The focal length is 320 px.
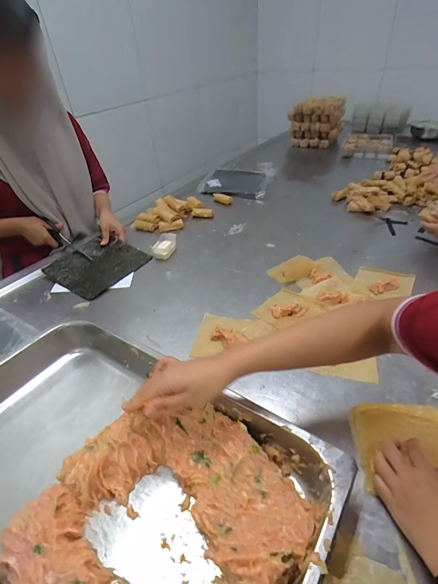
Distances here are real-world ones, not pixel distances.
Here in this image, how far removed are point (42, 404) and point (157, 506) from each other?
265 mm

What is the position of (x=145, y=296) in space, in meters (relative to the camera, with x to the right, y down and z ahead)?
(-0.167, 0.009, 0.739)

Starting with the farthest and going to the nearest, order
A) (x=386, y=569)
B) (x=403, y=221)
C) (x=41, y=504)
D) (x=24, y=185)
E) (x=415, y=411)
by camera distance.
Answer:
(x=403, y=221) > (x=24, y=185) > (x=415, y=411) > (x=41, y=504) > (x=386, y=569)

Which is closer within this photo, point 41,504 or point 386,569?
point 386,569

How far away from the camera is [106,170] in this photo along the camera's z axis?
237.1 cm

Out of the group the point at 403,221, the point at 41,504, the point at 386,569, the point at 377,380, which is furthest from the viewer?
the point at 403,221

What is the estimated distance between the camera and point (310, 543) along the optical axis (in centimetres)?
32.5

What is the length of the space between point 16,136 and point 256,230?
0.65m

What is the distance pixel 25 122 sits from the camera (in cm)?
77.0

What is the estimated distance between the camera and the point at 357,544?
358 mm

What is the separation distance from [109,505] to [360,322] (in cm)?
38.3

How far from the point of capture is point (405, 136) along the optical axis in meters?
1.40

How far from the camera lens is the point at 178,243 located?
0.88m

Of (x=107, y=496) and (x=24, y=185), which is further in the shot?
(x=24, y=185)

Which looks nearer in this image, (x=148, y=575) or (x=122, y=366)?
(x=148, y=575)

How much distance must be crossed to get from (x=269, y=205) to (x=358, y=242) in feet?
1.07

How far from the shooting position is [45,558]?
34.2cm

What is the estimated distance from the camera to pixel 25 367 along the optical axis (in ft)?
1.79

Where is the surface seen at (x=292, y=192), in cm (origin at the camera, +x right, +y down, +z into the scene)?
(26.4, -35.7, 116.1)

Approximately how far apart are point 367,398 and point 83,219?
863mm

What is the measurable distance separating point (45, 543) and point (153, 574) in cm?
12.3

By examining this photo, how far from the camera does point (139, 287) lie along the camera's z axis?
76.7cm

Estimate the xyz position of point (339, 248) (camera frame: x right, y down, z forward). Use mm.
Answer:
(316, -114, 848)
